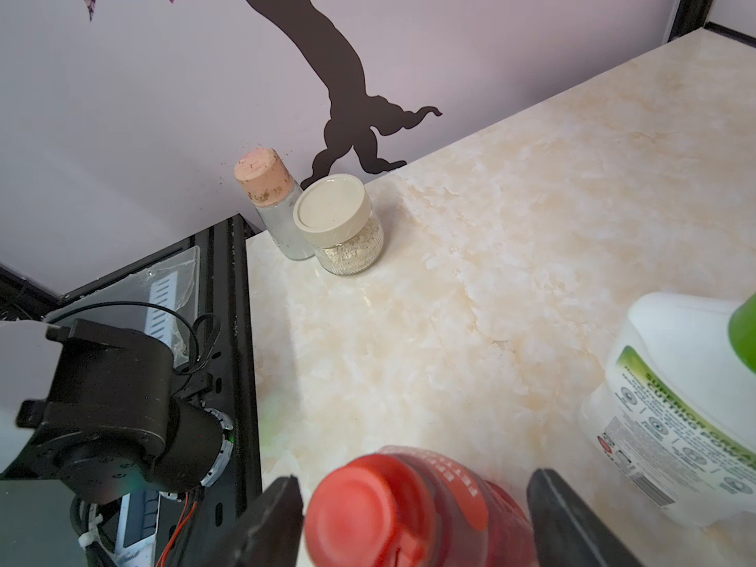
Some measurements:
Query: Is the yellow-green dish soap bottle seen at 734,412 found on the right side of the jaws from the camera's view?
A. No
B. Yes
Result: B. Yes
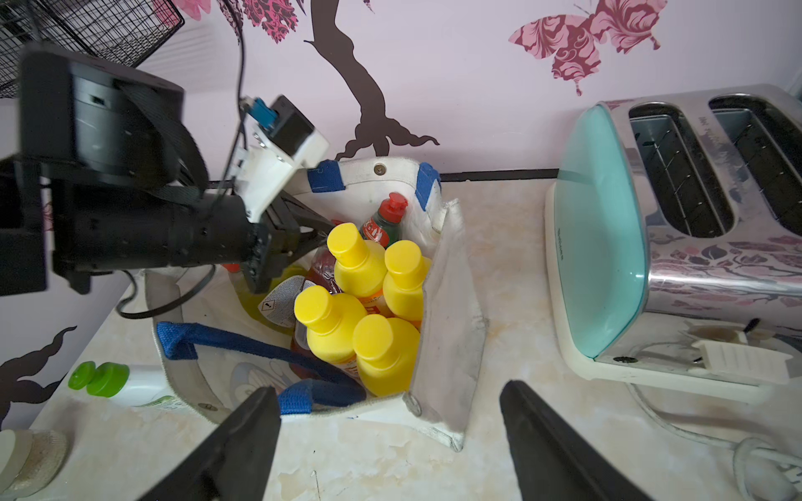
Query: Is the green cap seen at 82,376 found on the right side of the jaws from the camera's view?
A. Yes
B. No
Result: B. No
